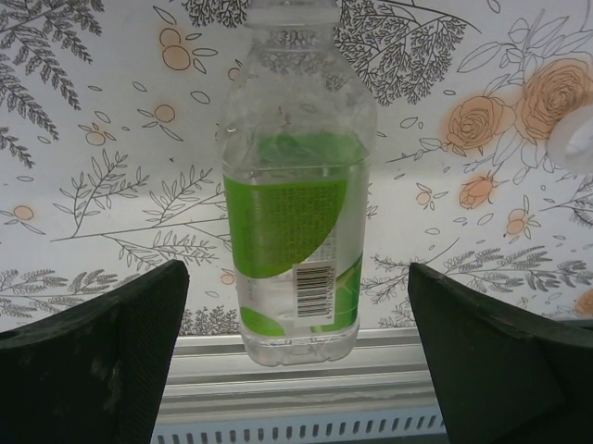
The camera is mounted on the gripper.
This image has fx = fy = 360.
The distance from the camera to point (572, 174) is 197 mm.
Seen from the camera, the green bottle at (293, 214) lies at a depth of 126 mm.
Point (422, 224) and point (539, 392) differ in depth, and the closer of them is point (539, 392).
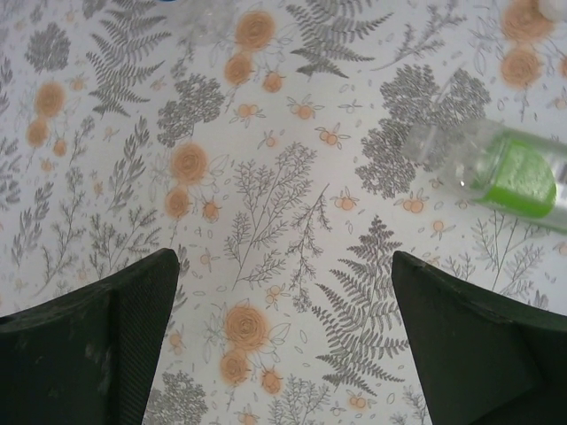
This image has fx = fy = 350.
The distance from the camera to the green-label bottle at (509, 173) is 236 mm.
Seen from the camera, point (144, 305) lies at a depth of 117 mm.
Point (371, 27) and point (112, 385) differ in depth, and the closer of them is point (112, 385).
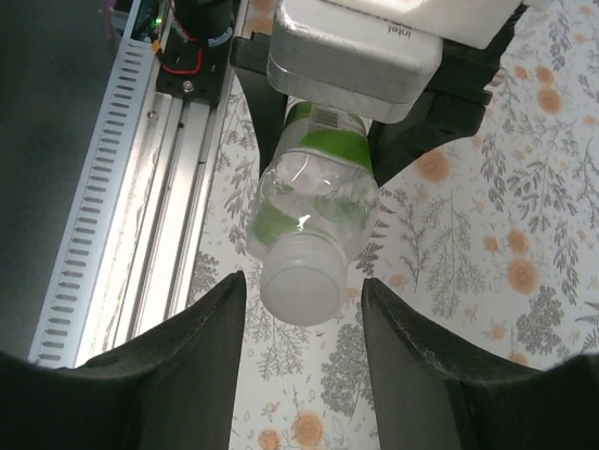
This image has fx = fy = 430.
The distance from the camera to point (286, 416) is 414 mm.
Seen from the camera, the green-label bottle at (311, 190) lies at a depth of 182 mm.
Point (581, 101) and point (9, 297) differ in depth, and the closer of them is point (9, 297).
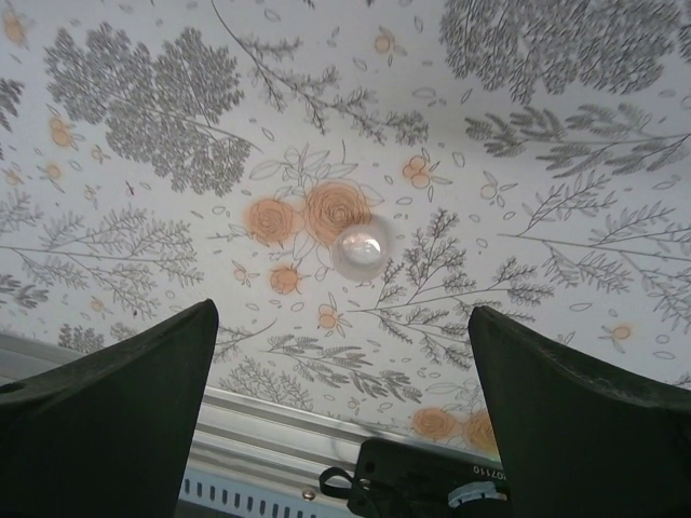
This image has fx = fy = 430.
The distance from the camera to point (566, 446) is 83 mm.
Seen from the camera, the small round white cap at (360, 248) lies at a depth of 254 mm.
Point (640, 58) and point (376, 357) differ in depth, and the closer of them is point (640, 58).
